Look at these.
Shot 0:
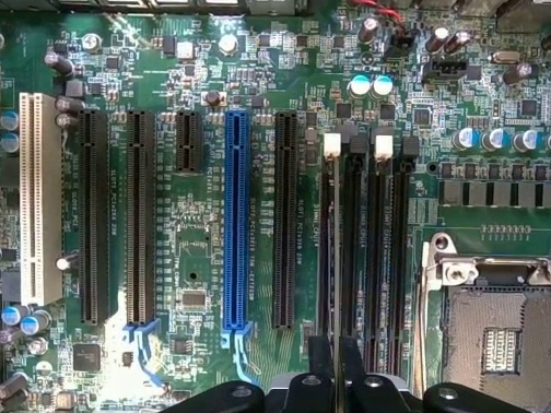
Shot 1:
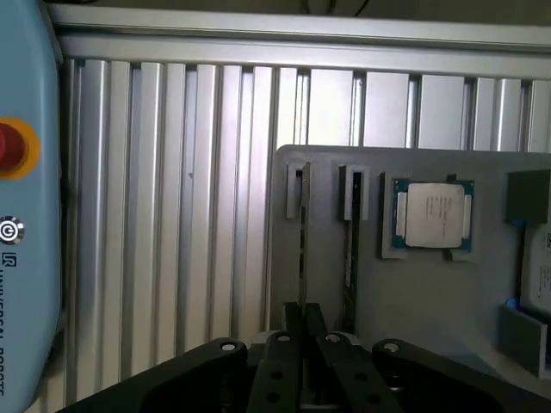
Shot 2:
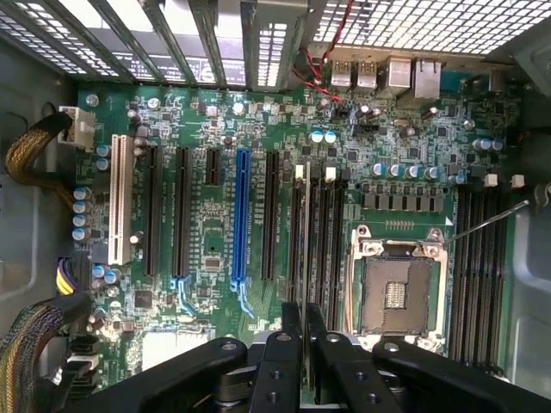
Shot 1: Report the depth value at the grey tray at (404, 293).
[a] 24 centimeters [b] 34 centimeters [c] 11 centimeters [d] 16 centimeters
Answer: a
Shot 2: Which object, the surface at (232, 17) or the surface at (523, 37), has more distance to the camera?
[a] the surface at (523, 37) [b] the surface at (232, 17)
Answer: a
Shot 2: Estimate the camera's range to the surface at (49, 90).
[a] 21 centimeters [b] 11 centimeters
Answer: a
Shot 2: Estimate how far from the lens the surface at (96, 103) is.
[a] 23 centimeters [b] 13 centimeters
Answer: a
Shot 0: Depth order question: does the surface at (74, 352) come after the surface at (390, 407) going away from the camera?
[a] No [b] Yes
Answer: b
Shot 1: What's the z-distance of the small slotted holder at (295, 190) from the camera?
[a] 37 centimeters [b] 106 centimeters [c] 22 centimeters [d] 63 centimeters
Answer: c
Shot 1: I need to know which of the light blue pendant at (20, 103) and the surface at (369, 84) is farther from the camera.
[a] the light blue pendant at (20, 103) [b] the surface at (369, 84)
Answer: b
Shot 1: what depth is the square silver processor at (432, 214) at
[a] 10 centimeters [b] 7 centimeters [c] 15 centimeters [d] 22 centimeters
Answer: d
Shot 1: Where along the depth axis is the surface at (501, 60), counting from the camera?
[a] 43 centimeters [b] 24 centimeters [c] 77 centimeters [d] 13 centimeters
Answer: b
